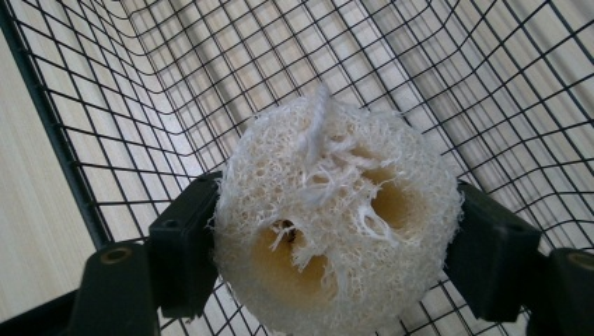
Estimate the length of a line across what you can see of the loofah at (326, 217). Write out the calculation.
Real size: about 5.1 cm
Edge pixels: (223, 179), (443, 261)
Size in pixels = sqrt((443 - 223)^2 + (261 - 179)^2) = 235 px
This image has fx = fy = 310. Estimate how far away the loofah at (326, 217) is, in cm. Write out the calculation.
Distance from the camera = focal length * real size / size in pixels = 310 * 5.1 / 235 = 6.7 cm
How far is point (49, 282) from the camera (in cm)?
17.2
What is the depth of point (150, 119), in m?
0.171
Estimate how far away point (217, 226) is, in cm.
6.5
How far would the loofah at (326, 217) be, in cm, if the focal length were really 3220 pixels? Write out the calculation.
Distance from the camera = focal length * real size / size in pixels = 3220 * 5.1 / 235 = 69.9 cm
